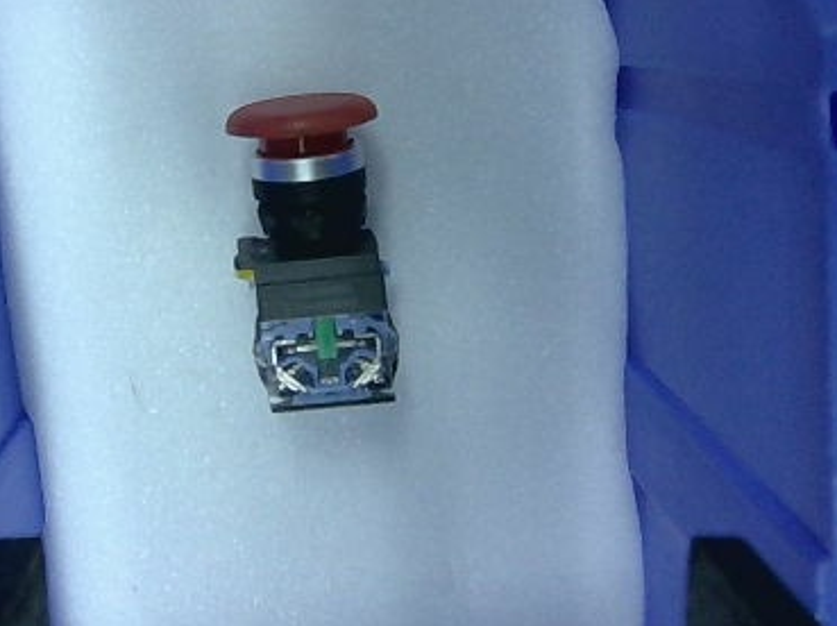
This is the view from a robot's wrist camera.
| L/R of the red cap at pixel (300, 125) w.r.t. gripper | left |
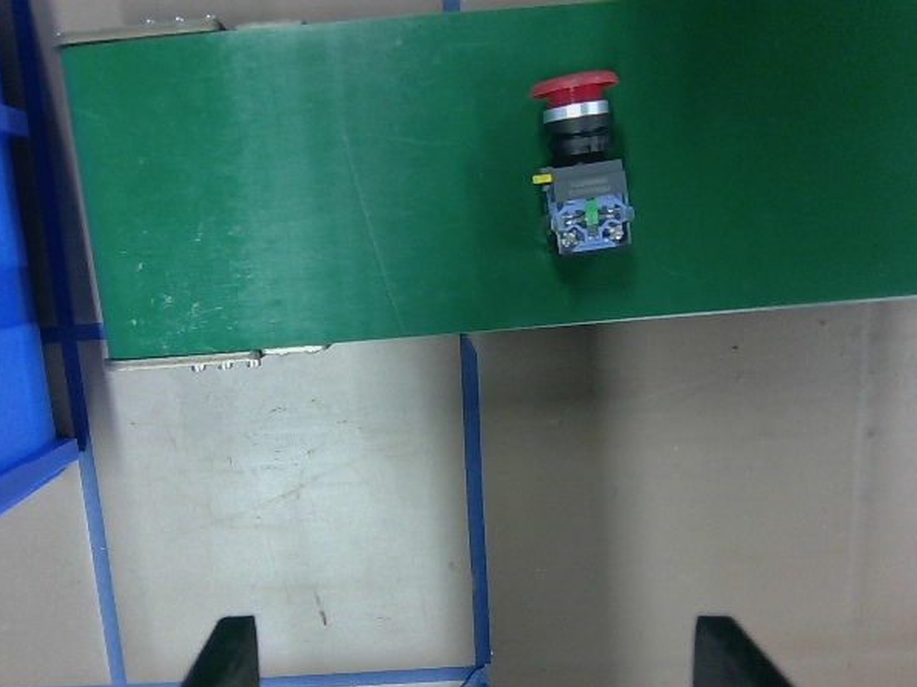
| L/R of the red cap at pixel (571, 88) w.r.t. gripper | right |
